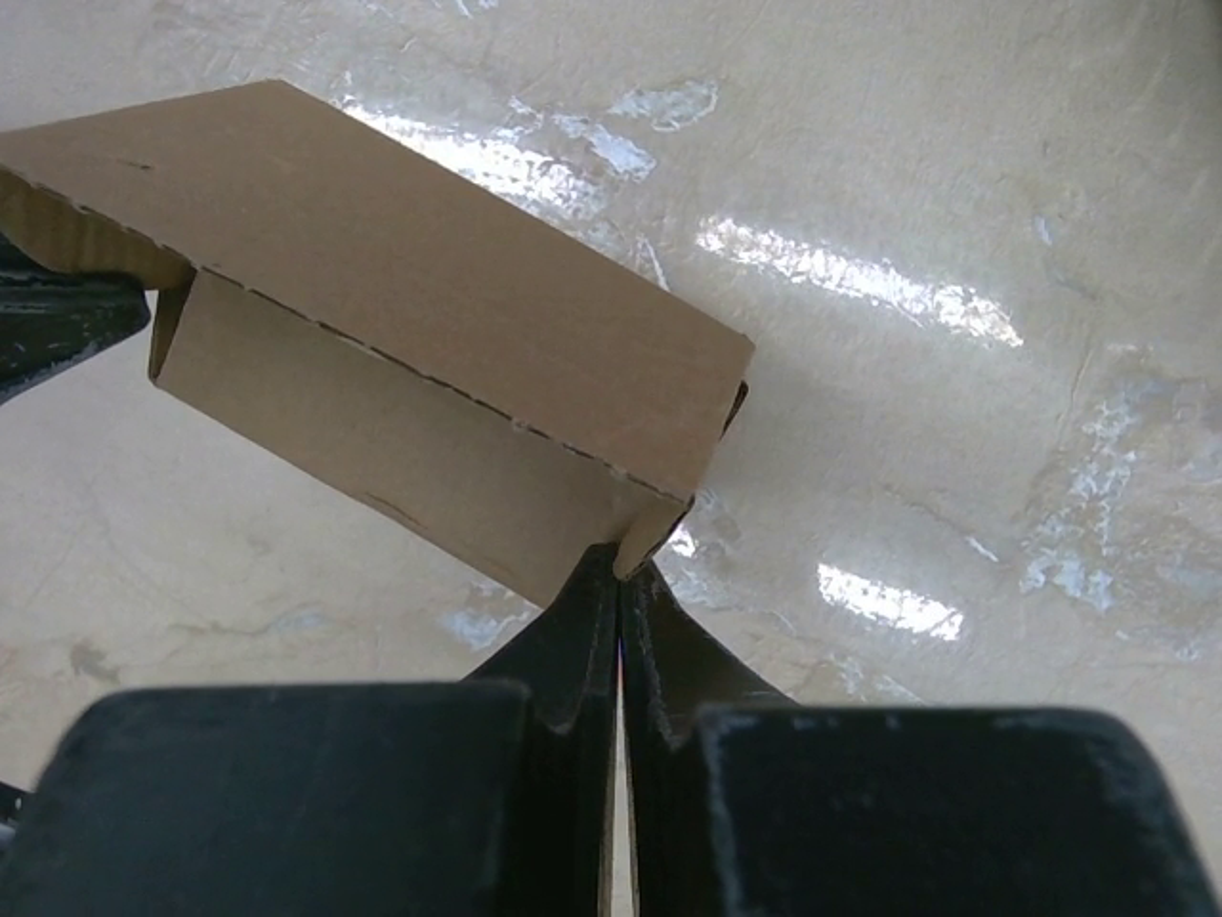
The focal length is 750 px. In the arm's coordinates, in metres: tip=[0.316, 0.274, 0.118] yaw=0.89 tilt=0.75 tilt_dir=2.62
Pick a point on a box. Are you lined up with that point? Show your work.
Box: at (405, 335)
Spot straight below the gripper: (667, 480)
Error right in the picture ≈ -0.020 m
Error up in the picture ≈ 0.043 m
Picture right, in the arm's axes = (cos(yaw), sin(yaw)) = (cos(0.89), sin(0.89)) = (0.629, 0.777)
Picture up, in the arm's axes = (-sin(yaw), cos(yaw)) = (-0.777, 0.629)
Move = error right × picture right + error up × picture up = -0.020 × (0.629, 0.777) + 0.043 × (-0.777, 0.629) = (-0.046, 0.012) m
New position = tip + move = (0.316, 0.274) + (-0.046, 0.012) = (0.270, 0.286) m
Distance to move = √((-0.046)² + 0.012²) = 0.048 m
Lined up (within 0.02 m)? 0.048 ≥ 0.02, so no
